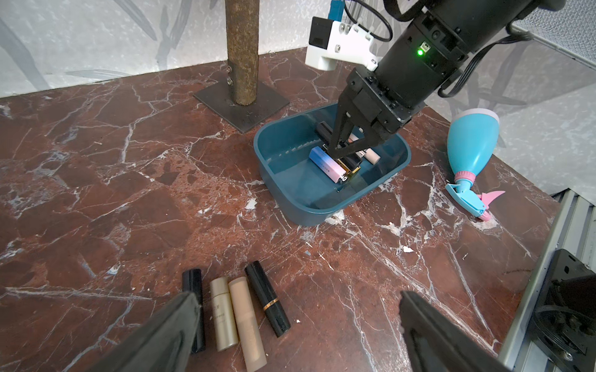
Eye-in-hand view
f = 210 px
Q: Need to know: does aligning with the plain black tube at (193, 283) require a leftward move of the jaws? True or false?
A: True
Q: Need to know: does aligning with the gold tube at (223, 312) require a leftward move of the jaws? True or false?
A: True
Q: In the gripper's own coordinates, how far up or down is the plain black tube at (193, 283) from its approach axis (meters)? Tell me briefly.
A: Shift 0.107 m down.
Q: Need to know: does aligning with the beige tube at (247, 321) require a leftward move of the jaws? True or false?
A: True
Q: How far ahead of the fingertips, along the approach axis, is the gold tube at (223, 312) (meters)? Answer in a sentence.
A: The along-axis distance from the fingertips to the gold tube at (223, 312) works out to 0.077 m.
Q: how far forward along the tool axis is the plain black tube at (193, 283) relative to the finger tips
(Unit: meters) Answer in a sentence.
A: The plain black tube at (193, 283) lies ahead of the gripper tips, along the gripper axis, by 0.097 m.
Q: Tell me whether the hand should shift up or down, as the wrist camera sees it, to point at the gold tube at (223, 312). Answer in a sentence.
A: In the gripper's camera frame, the direction toward the gold tube at (223, 312) is down.
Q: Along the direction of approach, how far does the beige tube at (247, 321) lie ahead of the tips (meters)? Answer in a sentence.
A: The forward offset of the beige tube at (247, 321) from the gripper's fingertips along the gripper's axis is 0.072 m.
